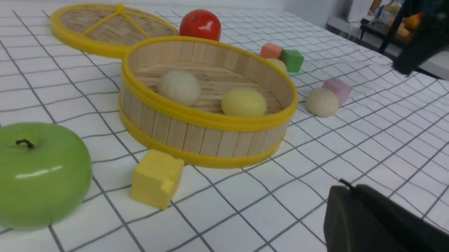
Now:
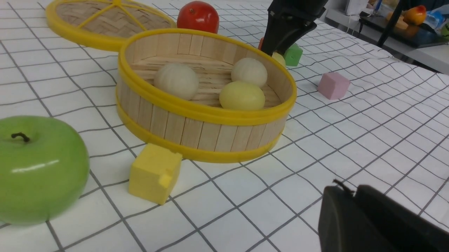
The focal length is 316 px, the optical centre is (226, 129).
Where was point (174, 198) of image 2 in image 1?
[175, 204]
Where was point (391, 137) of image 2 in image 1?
[393, 143]
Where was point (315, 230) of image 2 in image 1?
[318, 235]
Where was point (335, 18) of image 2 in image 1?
[337, 25]
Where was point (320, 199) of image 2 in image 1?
[322, 204]
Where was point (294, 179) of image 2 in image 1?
[296, 184]
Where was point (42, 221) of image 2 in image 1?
[45, 226]
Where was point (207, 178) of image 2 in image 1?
[209, 184]
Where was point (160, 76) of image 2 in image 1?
[162, 83]
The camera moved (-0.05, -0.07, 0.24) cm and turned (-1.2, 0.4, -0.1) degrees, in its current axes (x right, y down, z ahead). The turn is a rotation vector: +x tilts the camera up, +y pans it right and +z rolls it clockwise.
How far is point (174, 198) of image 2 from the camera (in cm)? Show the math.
In image 1: (175, 204)
Lens distortion: small
Without the rotation = (175, 204) rotated by (1.2, -0.4, 0.1) degrees = (173, 197)
Disparity in x = 173 - 174 = -1 px, too small to triangulate
Depth by eye ≈ 28.9 cm
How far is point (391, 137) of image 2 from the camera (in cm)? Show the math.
In image 1: (393, 143)
Lens distortion: small
Without the rotation = (393, 143) rotated by (1.2, -0.4, 0.1) degrees = (390, 137)
Disparity in x = 390 - 391 = -1 px, too small to triangulate
Depth by eye ≈ 48.9 cm
